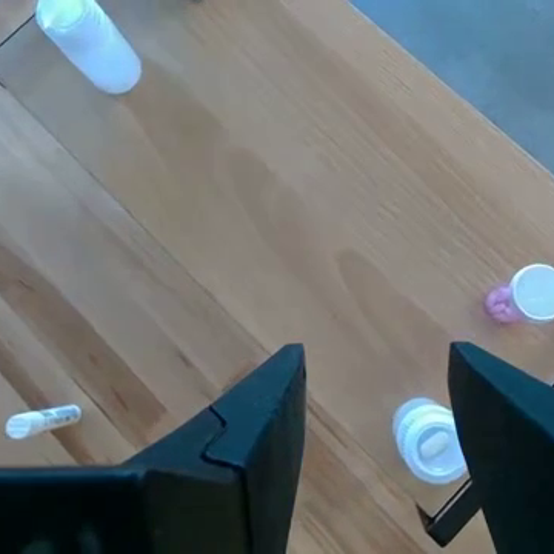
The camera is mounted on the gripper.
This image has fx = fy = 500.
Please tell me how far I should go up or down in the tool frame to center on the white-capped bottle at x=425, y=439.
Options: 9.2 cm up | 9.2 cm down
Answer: 9.2 cm down
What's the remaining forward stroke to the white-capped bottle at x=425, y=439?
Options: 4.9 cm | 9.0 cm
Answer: 9.0 cm
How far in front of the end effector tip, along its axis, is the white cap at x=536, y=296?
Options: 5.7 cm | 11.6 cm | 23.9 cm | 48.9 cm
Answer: 11.6 cm
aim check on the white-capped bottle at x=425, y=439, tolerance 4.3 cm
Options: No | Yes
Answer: No
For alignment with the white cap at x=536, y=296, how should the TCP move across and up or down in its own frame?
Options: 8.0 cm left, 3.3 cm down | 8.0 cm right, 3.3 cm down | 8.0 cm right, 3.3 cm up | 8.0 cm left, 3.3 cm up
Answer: 8.0 cm right, 3.3 cm down
